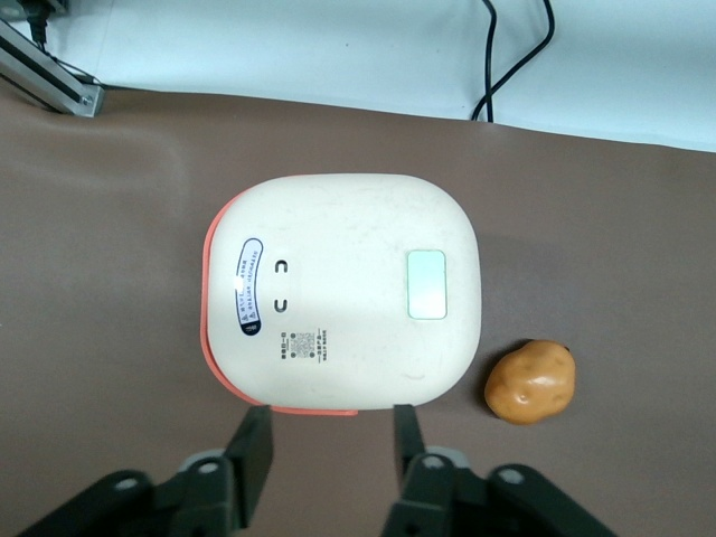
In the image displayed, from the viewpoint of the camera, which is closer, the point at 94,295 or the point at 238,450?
the point at 238,450

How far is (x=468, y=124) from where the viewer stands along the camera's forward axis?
48.2 cm

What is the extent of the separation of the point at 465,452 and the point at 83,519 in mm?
418

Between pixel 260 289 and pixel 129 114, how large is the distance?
357 mm

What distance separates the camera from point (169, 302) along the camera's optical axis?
0.48 metres

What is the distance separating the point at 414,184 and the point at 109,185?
38.9 centimetres

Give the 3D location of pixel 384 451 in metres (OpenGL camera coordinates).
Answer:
(0.022, -0.191, -0.450)

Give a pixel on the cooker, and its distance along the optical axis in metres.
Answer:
(342, 295), 0.286 metres

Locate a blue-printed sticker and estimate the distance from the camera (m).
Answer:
(248,285), 0.290 m

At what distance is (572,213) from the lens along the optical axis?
467 millimetres

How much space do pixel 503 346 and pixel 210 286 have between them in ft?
1.01

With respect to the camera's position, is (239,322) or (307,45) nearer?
(239,322)

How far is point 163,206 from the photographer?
49.3 cm

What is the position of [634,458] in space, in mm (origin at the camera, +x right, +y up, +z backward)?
(277, -193, -436)

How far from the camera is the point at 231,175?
492 mm

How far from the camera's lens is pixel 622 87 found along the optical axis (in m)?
0.48

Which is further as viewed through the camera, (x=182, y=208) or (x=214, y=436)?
(x=182, y=208)

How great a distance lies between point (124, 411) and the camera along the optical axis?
1.538 feet

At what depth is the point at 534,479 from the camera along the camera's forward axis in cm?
9.7
